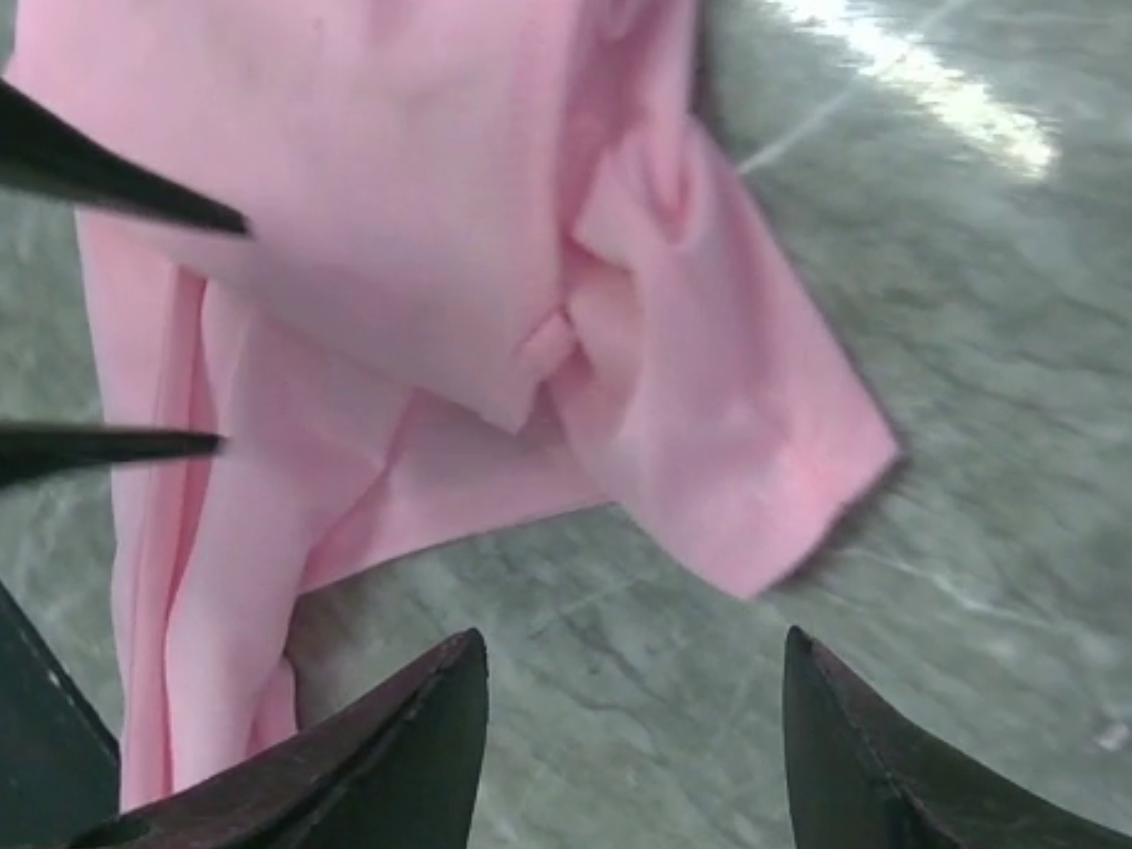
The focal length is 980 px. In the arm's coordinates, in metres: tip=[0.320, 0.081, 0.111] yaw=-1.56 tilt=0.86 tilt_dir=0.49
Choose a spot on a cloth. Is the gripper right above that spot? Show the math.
Cloth: pixel (510, 304)
Going straight down, the gripper lands at: (842, 560)
Error right in the image: about -0.082 m
Error up in the image: about 0.063 m
Image right, in the arm's axes = (cos(yaw), sin(yaw)) = (cos(-1.56), sin(-1.56)) = (0.011, -1.000)
Image up, in the arm's axes = (-sin(yaw), cos(yaw)) = (1.000, 0.011)
Move = error right * image right + error up * image up = -0.082 * (0.011, -1.000) + 0.063 * (1.000, 0.011) = (0.062, 0.083) m
Goal = tip + move = (0.320, 0.081) + (0.062, 0.083) = (0.382, 0.164) m
Distance to move = sqrt(0.062^2 + 0.083^2) = 0.104 m
Lined up (within 0.02 m)? 0.104 >= 0.02, so no
